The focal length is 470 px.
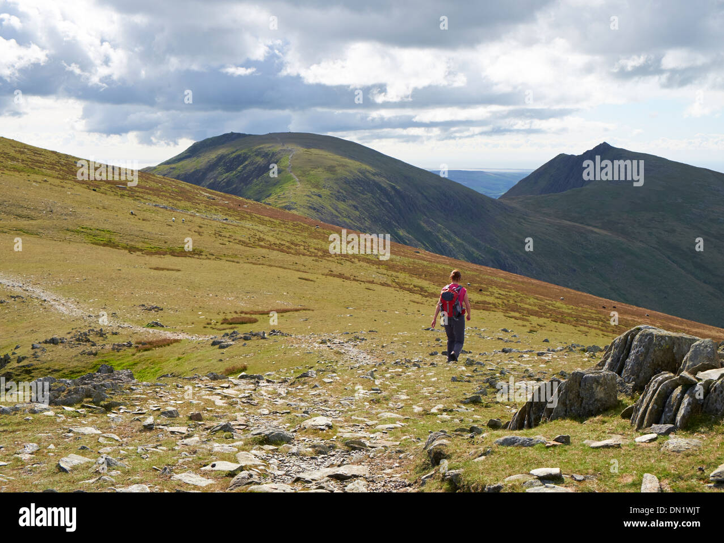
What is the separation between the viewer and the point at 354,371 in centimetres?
2597

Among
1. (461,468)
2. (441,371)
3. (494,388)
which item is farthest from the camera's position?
(441,371)

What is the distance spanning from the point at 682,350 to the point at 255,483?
43.9ft

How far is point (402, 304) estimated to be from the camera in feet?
208

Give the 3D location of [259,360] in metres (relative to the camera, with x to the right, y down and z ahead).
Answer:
(-6.34, 5.52, 29.03)

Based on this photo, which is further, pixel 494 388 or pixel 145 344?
pixel 145 344

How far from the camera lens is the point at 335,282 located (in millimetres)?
74977

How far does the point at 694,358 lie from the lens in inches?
531

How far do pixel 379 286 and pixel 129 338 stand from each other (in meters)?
47.4

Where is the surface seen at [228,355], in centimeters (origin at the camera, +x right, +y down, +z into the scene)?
(-870, 551, 3048)

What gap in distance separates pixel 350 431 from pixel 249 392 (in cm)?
759

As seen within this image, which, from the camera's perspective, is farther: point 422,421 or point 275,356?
point 275,356

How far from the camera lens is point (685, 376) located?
11676 millimetres

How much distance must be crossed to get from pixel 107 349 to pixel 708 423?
3520cm

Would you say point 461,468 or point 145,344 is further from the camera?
point 145,344

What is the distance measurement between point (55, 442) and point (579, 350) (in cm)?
2863

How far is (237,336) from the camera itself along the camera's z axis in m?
35.9

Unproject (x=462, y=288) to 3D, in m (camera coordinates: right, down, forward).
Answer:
(4.70, 0.82, 21.93)

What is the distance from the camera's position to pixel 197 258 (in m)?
77.5

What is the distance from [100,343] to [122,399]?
61.1 feet

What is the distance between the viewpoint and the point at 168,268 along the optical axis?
214 feet

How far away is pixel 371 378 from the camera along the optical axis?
79.4 ft
